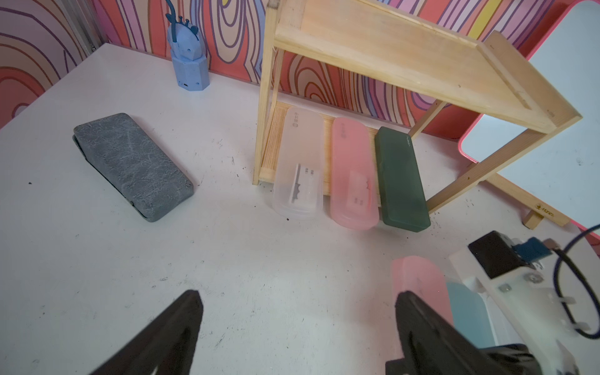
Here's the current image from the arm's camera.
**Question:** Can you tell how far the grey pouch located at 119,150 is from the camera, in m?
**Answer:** about 0.280 m

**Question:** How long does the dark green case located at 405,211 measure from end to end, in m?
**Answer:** about 0.197 m

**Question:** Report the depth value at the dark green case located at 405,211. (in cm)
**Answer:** about 33.1 cm

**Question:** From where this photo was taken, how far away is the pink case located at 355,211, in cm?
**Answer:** about 31.7 cm

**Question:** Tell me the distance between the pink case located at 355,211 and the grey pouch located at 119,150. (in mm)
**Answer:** about 336 mm

